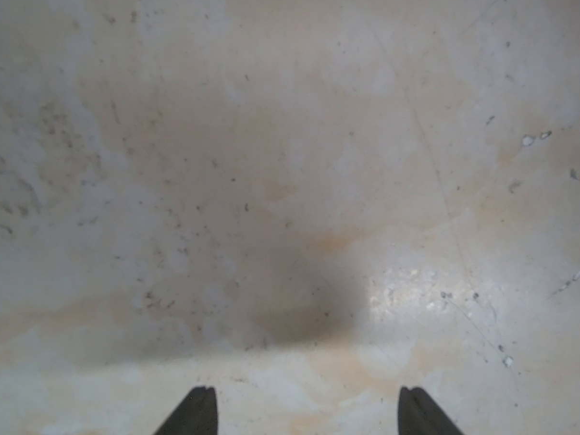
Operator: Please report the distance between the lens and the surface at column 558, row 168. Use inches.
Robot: roughly 4.2 in
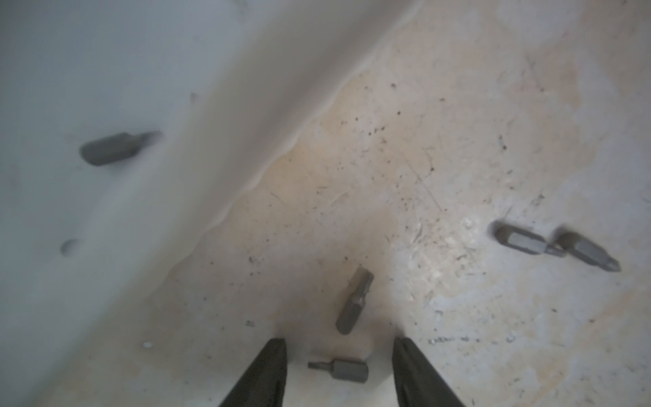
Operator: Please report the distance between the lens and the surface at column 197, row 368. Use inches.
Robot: roughly 3.7 in
